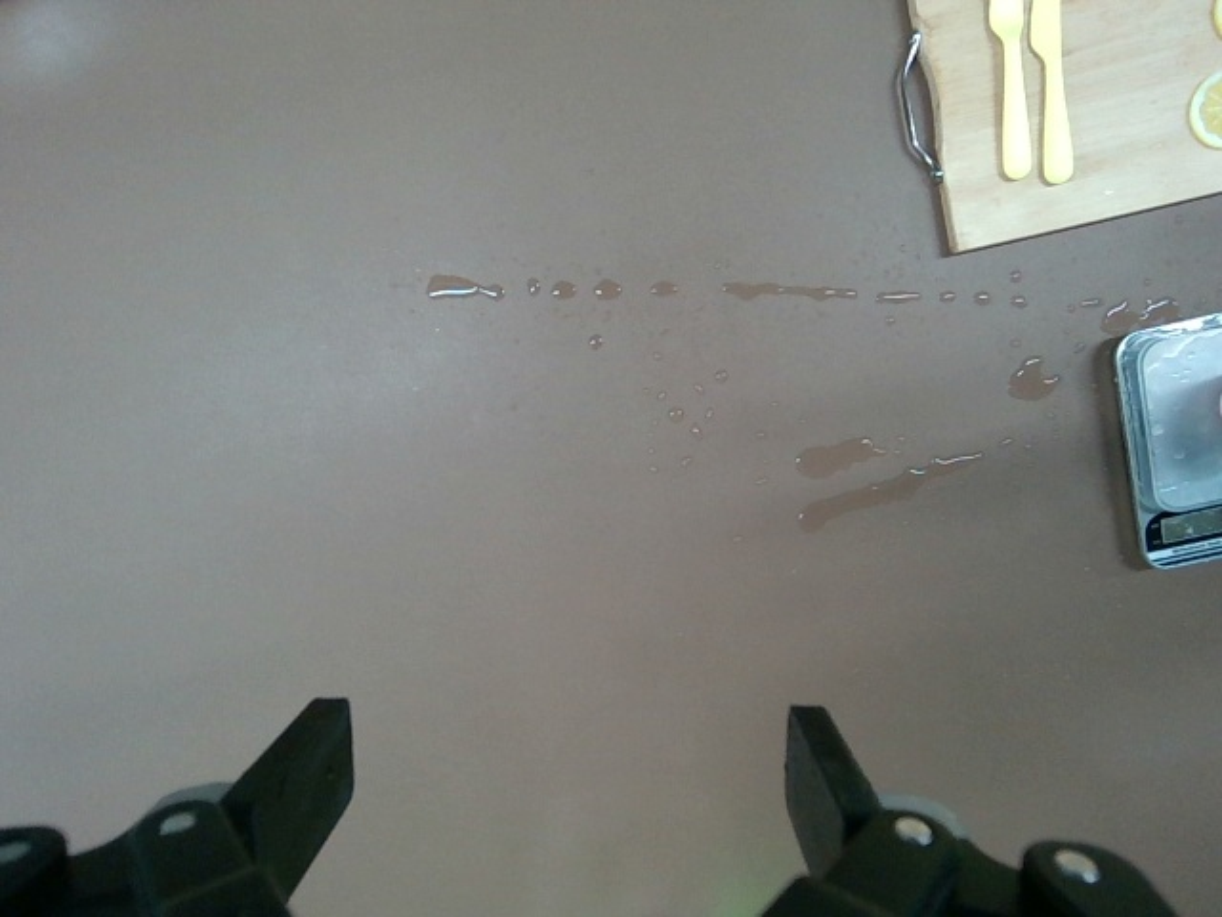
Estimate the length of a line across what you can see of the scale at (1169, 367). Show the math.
Physical span: about 20.4 cm
Opposite edges: (1168, 325), (1168, 568)
Span in the image = 568 - 325 = 243 px
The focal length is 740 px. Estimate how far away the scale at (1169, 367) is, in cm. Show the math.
Depth = focal length * physical span / span in the image = 740 * 20.4 / 243 = 62.1 cm
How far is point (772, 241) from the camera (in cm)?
61.1
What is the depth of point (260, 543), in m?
0.65
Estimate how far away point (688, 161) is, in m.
0.60
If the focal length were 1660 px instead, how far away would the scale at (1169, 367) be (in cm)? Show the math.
Depth = focal length * physical span / span in the image = 1660 * 20.4 / 243 = 139.4 cm
